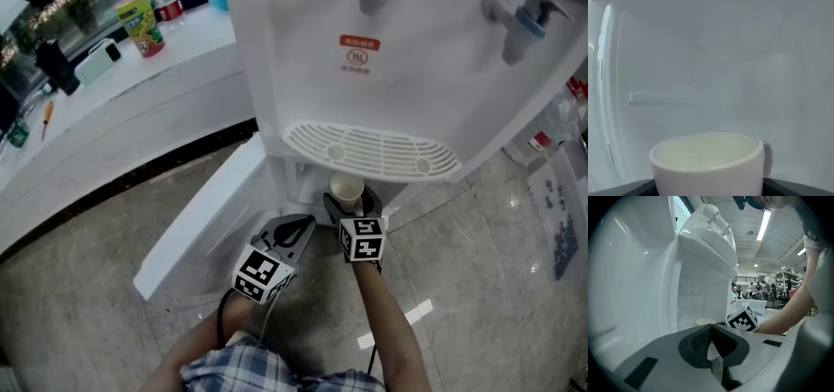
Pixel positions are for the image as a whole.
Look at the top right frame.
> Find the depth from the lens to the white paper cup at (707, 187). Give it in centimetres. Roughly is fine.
The white paper cup at (707, 187) sits about 4 centimetres away.
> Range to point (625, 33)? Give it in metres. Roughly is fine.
Looks like 0.15 metres.
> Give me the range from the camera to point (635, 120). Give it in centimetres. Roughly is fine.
Roughly 15 centimetres.
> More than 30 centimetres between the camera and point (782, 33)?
No
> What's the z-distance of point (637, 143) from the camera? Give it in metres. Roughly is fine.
It's about 0.15 metres away.
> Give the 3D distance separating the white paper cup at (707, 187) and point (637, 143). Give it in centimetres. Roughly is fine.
approx 15 centimetres
